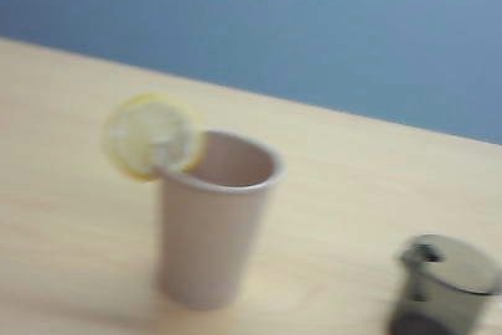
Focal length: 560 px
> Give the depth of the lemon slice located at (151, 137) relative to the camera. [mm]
315 millimeters
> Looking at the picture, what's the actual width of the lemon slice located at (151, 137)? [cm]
5.2 centimeters
